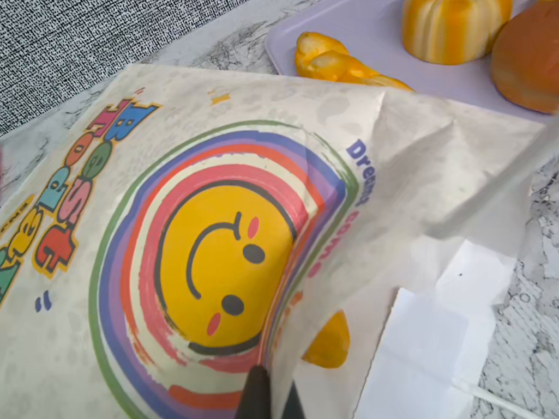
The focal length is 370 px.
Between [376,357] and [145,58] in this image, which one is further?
[145,58]

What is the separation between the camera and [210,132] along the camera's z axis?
16.1 cm

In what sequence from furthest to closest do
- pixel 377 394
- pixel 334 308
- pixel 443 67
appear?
pixel 443 67
pixel 377 394
pixel 334 308

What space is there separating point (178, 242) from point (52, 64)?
1.572 ft

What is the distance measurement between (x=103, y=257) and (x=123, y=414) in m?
0.056

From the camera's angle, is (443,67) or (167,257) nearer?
(167,257)

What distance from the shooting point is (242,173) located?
142 millimetres

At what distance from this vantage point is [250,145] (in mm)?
148

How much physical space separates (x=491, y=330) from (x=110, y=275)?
21.2 cm

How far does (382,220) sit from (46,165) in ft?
0.655

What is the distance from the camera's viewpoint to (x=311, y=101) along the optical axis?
0.149 m

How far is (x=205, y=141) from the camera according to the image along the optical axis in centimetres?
15.9

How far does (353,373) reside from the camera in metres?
0.235

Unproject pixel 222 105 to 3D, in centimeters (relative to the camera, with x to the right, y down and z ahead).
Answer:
(-2.7, -4.6, 16.9)

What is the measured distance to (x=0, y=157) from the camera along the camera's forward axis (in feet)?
1.482

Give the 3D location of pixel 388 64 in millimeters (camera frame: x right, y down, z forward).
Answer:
(104, -132, 349)

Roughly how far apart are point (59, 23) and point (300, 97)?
460 mm

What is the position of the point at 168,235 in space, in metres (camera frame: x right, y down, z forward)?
(-0.044, 0.009, 0.144)

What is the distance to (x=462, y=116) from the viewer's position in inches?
4.79

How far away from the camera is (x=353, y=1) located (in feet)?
1.338

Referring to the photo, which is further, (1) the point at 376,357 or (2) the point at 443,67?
(2) the point at 443,67

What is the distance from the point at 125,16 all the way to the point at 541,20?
1.530 feet

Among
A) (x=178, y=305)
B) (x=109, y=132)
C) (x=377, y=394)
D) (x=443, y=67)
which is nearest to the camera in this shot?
(x=178, y=305)
